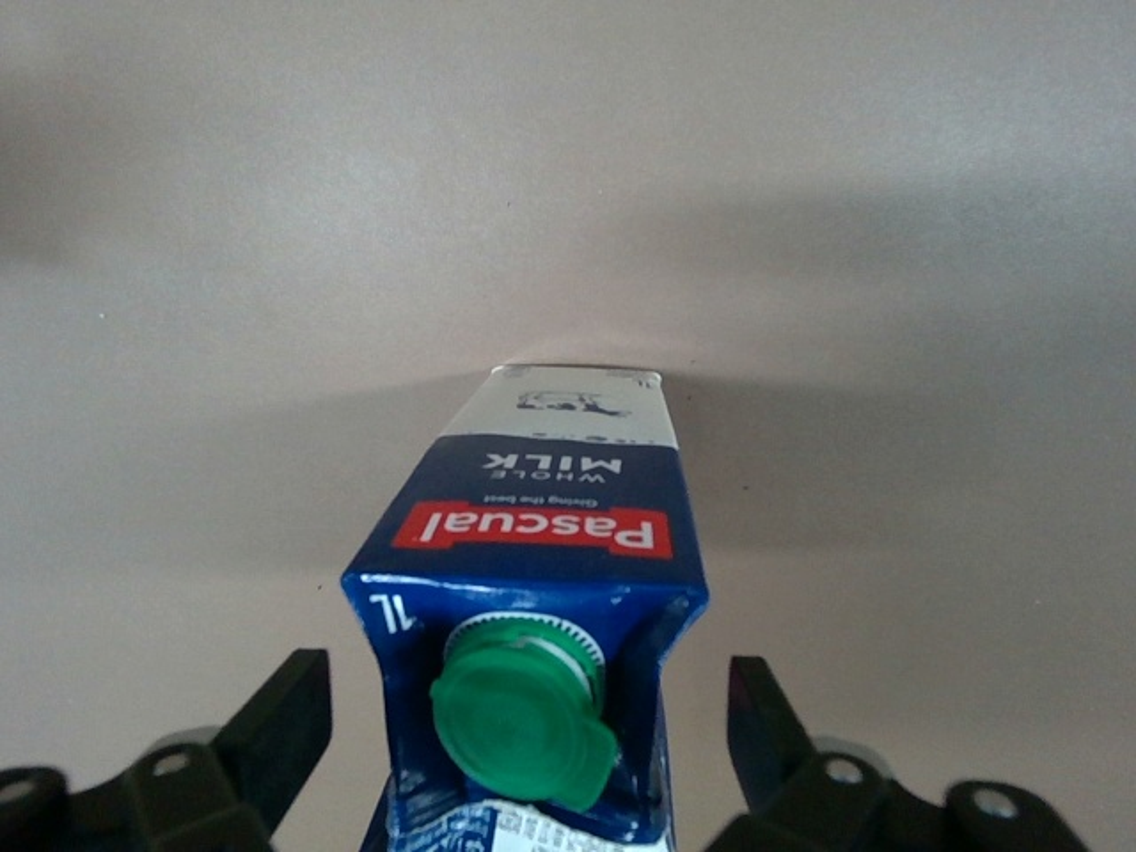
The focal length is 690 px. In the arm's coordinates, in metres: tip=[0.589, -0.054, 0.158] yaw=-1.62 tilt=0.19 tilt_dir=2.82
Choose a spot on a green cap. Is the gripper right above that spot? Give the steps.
Green cap: at (519, 691)
Where the gripper would land: (530, 693)
Gap right in the image: about 0.004 m
Gap up in the image: about 0.029 m
Image right, in the arm's axes = (cos(yaw), sin(yaw)) = (cos(-1.62), sin(-1.62)) = (-0.049, -0.999)
Image up, in the arm's axes = (-sin(yaw), cos(yaw)) = (0.999, -0.049)
Move = gap right * image right + gap up * image up = 0.004 * (-0.049, -0.999) + 0.029 * (0.999, -0.049) = (0.029, -0.005) m
Target = tip + move = (0.589, -0.054) + (0.029, -0.005) = (0.618, -0.059) m
Length of the move = sqrt(0.029^2 + (-0.005)^2) = 0.029 m
Lined up (within 0.02 m)? 0.029 >= 0.02, so no
